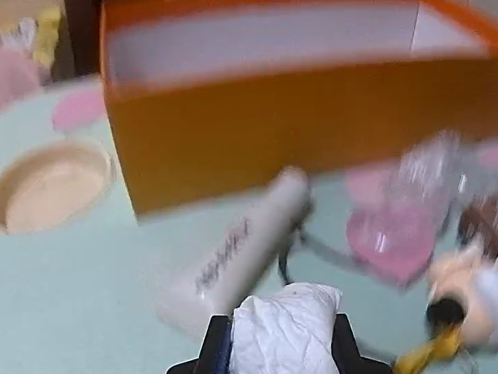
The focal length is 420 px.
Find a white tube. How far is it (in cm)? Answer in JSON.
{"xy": [239, 254], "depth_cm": 16.0}
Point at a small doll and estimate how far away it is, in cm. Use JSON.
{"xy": [471, 295], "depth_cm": 13.1}
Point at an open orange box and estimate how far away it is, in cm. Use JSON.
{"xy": [314, 117], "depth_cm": 18.0}
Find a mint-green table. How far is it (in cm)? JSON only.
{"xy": [20, 322], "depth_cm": 14.8}
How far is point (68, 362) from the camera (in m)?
0.138
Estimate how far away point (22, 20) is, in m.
0.633
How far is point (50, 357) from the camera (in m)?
0.139
